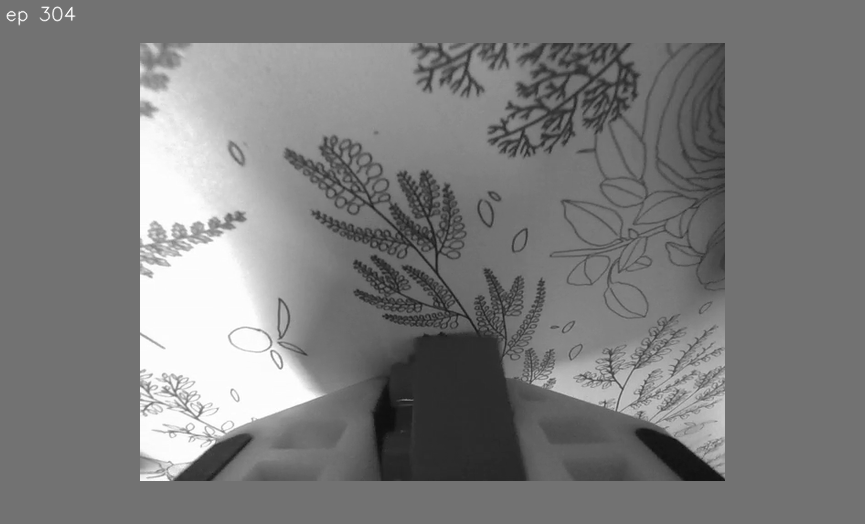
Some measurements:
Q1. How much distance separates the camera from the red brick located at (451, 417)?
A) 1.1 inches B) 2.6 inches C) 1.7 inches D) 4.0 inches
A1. B) 2.6 inches

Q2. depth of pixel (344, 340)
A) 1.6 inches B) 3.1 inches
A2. B) 3.1 inches

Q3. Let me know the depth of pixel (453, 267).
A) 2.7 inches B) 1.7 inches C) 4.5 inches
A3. A) 2.7 inches

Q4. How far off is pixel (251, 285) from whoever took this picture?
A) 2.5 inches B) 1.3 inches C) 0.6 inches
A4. A) 2.5 inches

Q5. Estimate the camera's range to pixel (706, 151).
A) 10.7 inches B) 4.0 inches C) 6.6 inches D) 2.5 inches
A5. D) 2.5 inches

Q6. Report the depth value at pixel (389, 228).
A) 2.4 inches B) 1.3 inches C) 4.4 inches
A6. A) 2.4 inches

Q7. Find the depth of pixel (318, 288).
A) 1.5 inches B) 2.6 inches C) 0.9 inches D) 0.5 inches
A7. B) 2.6 inches

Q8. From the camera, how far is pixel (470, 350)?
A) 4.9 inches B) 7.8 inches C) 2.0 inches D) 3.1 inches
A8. D) 3.1 inches

